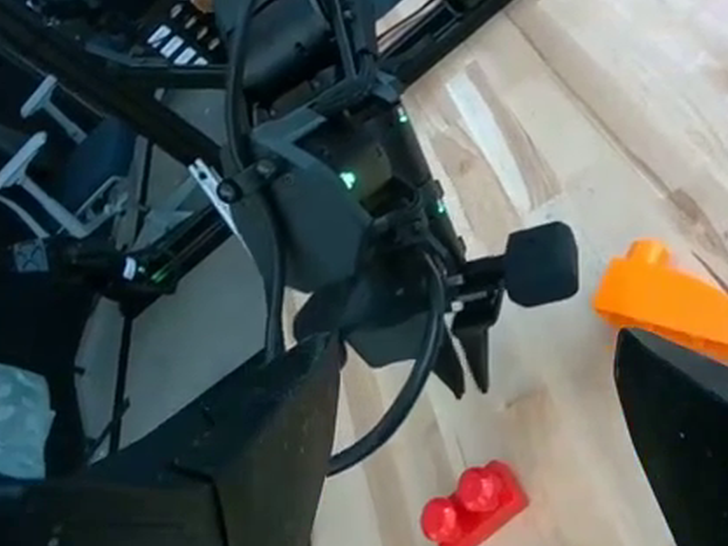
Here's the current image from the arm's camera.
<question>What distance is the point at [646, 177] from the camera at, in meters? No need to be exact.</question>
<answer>0.40 meters</answer>
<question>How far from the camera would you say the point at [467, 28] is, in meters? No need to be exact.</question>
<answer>0.64 meters</answer>
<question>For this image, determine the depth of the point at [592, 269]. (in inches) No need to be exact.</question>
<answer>16 inches</answer>
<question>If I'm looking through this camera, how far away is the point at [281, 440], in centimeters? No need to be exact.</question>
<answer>8 centimeters</answer>
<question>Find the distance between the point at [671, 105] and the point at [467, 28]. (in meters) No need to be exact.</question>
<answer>0.29 meters</answer>
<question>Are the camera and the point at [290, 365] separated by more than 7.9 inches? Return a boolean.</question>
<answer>False</answer>
